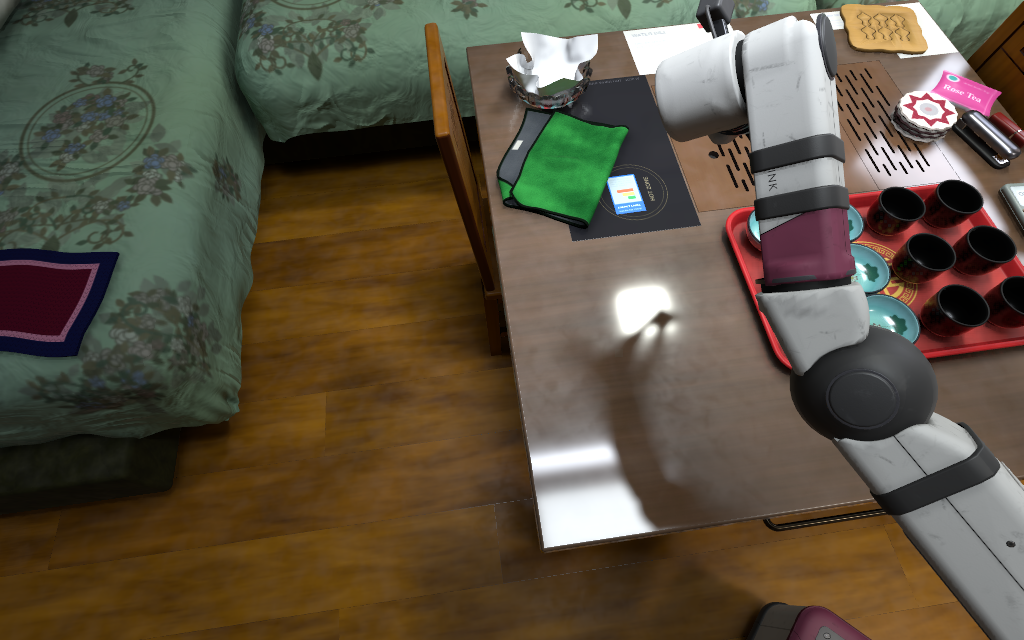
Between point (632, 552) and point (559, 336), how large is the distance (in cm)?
68.6

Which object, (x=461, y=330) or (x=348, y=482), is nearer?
(x=348, y=482)

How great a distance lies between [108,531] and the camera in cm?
119.8

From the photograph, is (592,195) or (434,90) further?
(592,195)

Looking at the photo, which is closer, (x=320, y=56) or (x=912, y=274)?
(x=912, y=274)

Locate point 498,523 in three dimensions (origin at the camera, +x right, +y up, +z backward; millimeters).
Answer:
(-31, -461, -1192)

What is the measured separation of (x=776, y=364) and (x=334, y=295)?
3.778ft

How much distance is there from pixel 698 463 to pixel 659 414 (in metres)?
0.073

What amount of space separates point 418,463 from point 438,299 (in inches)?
17.63

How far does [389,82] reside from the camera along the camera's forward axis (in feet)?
4.236

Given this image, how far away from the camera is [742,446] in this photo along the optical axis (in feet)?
2.136

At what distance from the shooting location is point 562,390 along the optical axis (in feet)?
2.257

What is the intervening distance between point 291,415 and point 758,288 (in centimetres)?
110.1

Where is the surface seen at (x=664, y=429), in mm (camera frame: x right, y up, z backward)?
(192, -138, -662)

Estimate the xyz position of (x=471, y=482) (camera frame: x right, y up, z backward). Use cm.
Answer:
(-9.5, -38.1, -123.4)

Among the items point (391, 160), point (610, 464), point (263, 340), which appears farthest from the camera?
point (391, 160)

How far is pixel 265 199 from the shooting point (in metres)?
1.628

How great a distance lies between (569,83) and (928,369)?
69.8 cm

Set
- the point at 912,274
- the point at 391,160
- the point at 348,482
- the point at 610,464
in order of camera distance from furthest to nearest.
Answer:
1. the point at 391,160
2. the point at 348,482
3. the point at 912,274
4. the point at 610,464

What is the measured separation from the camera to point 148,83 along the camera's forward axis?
1.181 metres

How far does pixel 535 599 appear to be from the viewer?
1122 millimetres

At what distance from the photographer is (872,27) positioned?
993 mm

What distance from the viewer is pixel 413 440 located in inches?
50.42
